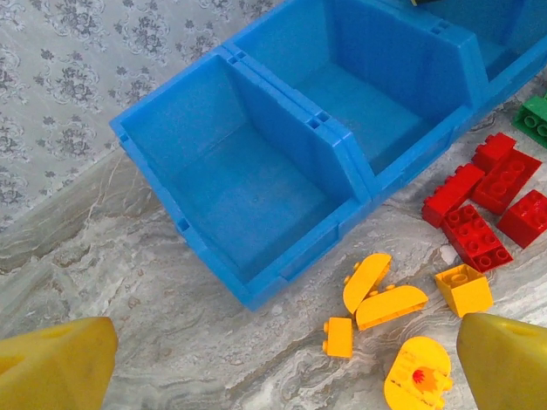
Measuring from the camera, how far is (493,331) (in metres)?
0.077

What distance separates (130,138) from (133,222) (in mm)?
134

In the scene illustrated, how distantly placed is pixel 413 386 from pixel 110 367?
9.67 inches

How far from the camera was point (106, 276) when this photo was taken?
41.3 cm

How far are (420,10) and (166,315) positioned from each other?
0.412m

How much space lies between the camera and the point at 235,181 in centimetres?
43.1

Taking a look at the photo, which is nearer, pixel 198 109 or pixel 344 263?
pixel 344 263

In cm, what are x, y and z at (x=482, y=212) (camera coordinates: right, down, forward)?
(21.2, 0.7, 33.9)

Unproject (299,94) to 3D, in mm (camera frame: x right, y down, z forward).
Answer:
(25, -104, 324)

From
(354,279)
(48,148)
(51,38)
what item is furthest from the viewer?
(48,148)

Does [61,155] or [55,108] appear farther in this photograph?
[61,155]

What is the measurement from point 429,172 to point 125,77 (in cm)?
42.0

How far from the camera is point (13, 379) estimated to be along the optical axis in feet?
0.205

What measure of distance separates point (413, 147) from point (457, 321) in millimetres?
166

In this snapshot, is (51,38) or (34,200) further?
(34,200)

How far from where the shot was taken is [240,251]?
1.262 feet

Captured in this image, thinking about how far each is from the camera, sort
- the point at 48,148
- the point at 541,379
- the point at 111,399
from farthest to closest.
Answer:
the point at 48,148, the point at 111,399, the point at 541,379

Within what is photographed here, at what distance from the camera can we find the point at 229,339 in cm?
34.3

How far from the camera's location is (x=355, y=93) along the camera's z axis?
1.478 feet

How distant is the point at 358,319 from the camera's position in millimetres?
293

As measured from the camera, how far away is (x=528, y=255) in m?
0.312

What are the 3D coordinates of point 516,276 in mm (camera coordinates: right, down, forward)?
(223, 66, 306)

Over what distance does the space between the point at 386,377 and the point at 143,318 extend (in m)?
0.257
